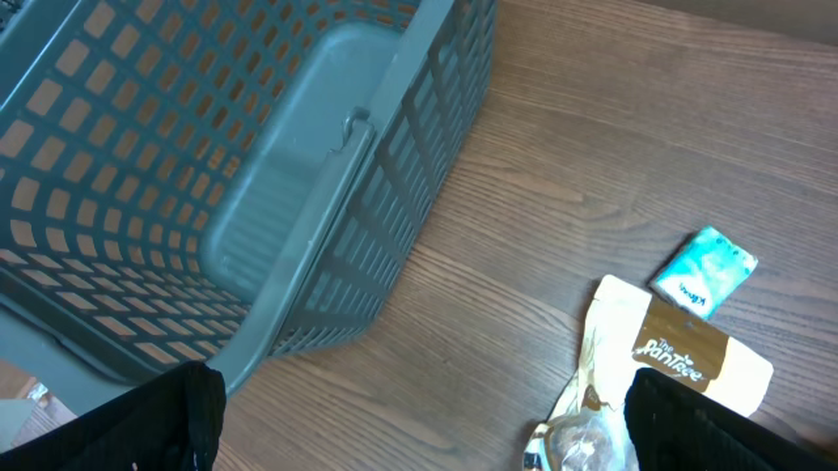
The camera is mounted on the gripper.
For the grey plastic basket at pixel [233, 131] versus the teal packet in the camera frame, the vertical direction is up.
The side of the image the grey plastic basket at pixel [233, 131] must move toward to reach the teal packet is the right.
